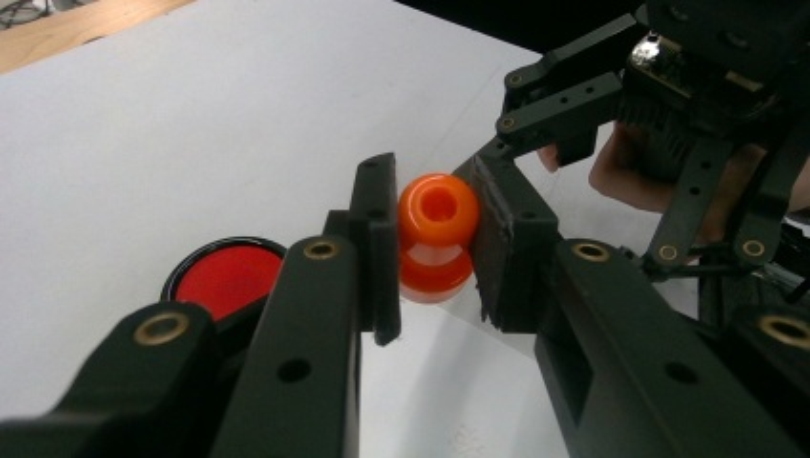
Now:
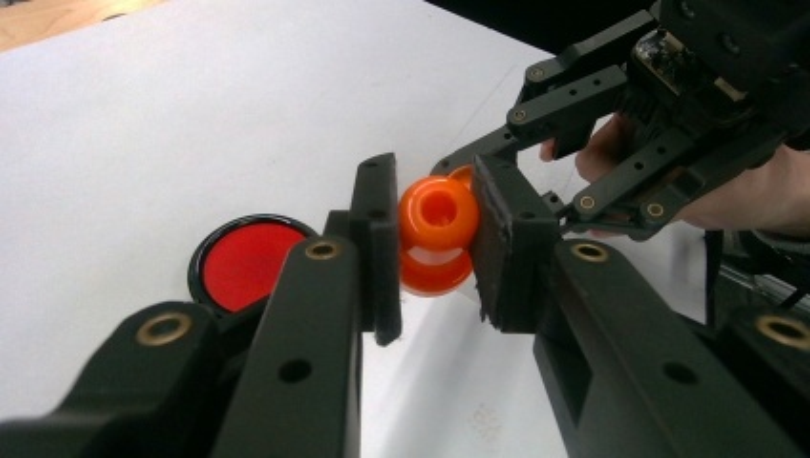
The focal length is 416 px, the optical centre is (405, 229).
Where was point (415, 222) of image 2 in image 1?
moved
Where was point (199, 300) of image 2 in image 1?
hidden
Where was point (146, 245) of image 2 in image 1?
[120, 273]
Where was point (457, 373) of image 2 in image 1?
[436, 391]
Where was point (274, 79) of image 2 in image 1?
[252, 95]
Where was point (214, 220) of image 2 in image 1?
[190, 243]
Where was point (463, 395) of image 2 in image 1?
[442, 415]
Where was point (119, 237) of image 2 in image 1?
[93, 266]
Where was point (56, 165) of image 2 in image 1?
[30, 195]
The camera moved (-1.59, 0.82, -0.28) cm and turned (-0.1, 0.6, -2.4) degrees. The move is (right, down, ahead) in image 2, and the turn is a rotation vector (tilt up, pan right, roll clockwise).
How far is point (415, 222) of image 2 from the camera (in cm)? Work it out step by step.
Same point in image 1: it moved, so can't triangulate
Depth: about 9.7 cm
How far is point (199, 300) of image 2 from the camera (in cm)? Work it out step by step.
Same point in image 1: hidden, so can't triangulate
Depth: about 18.8 cm
